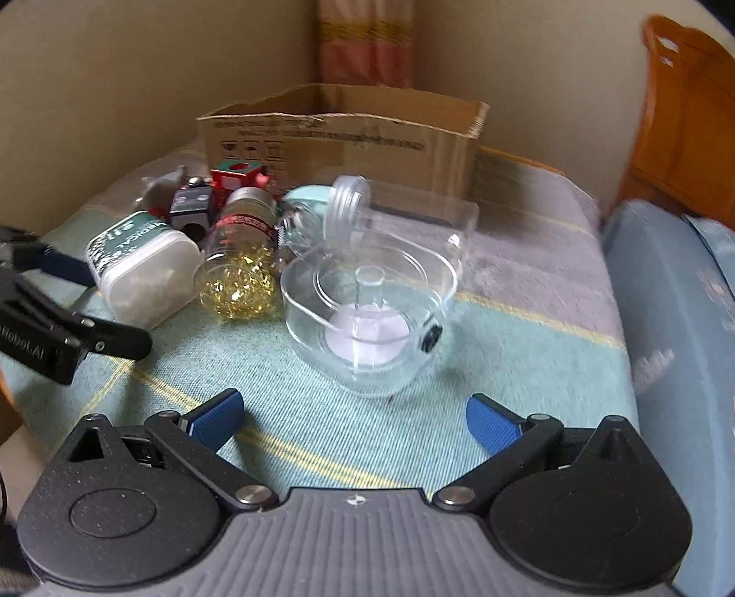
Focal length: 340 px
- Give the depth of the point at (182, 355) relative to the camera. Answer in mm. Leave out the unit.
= 163
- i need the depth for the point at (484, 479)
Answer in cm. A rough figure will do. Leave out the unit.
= 6
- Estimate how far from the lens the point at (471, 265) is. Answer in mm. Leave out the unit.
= 229
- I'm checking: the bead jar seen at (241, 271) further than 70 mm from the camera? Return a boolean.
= true
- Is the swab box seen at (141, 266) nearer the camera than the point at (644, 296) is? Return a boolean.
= true
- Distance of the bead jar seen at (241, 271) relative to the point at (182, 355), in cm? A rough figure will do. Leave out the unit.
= 6
